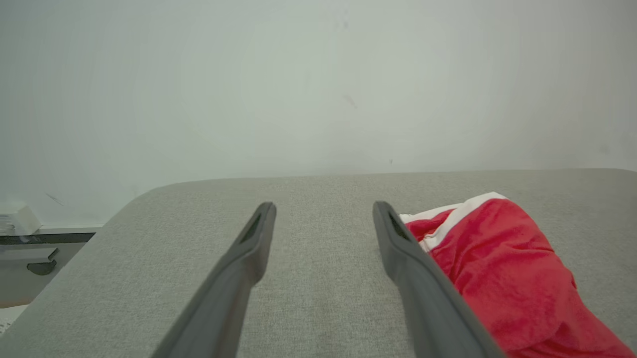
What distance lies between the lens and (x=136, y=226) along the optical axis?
328 millimetres

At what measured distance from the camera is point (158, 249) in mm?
281

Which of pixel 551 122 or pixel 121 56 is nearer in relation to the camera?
pixel 121 56

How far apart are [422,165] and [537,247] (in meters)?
0.53

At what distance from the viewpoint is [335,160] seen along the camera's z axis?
0.69 metres

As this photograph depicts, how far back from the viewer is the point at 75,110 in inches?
22.48

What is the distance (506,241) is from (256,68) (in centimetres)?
55.7

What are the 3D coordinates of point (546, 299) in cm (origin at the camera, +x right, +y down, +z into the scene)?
(16.6, 9.1, 16.9)

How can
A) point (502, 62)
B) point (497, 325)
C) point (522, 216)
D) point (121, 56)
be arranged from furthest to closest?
point (502, 62) > point (121, 56) > point (522, 216) > point (497, 325)

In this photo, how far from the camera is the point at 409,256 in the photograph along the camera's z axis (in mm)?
74

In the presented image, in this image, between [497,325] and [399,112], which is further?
[399,112]

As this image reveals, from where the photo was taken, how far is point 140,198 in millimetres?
409

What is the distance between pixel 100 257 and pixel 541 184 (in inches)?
25.60

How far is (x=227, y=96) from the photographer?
1.923 feet

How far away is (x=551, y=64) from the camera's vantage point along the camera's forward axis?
602mm

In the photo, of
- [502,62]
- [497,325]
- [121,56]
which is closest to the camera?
[497,325]

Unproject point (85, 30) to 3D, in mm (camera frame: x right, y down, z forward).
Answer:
(-496, -310, 496)

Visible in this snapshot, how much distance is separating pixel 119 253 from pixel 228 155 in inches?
15.88

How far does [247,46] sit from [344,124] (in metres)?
0.29

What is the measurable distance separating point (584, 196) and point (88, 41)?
3.216 ft

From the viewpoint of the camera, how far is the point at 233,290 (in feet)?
0.22

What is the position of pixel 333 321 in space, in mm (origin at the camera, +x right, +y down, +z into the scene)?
(14, 120, 198)

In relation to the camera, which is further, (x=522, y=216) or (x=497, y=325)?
(x=522, y=216)
